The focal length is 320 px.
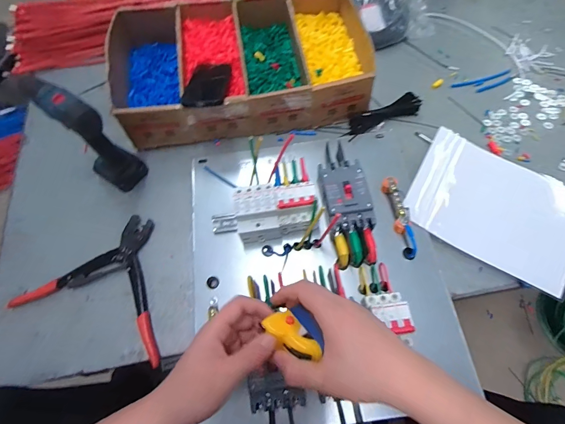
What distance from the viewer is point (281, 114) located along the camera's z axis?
0.655 meters

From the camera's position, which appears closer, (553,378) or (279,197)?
(279,197)

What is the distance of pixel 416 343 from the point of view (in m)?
0.529

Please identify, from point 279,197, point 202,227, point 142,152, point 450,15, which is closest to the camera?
point 279,197

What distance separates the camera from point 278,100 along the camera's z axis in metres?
0.618

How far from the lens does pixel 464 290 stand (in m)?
0.547

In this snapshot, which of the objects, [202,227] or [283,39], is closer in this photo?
[202,227]

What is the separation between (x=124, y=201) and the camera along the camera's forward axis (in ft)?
2.032

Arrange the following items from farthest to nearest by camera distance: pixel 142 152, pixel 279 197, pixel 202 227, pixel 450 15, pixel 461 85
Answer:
pixel 450 15, pixel 461 85, pixel 142 152, pixel 202 227, pixel 279 197

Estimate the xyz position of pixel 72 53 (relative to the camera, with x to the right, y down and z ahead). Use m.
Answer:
(-0.527, -0.397, 0.796)

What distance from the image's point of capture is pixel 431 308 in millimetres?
531

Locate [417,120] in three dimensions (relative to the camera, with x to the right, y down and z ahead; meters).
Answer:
(0.300, -0.202, 0.711)

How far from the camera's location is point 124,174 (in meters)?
0.619

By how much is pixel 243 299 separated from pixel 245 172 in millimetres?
353

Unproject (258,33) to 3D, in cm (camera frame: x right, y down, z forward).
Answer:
(-5.8, -42.5, 75.8)

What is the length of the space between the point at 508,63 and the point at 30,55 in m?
1.164

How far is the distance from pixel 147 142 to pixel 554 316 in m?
1.179

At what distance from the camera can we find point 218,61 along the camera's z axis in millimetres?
700

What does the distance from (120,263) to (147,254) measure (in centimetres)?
4.6

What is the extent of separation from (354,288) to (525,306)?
77.2 cm

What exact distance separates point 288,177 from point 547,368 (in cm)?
90.7

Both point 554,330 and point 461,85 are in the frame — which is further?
point 554,330

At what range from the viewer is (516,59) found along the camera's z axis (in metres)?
0.790
